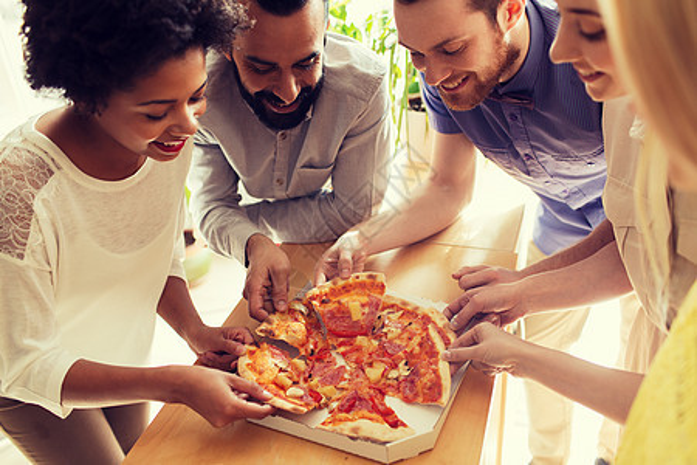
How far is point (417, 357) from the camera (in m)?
1.089
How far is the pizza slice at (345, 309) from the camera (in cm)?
121.1
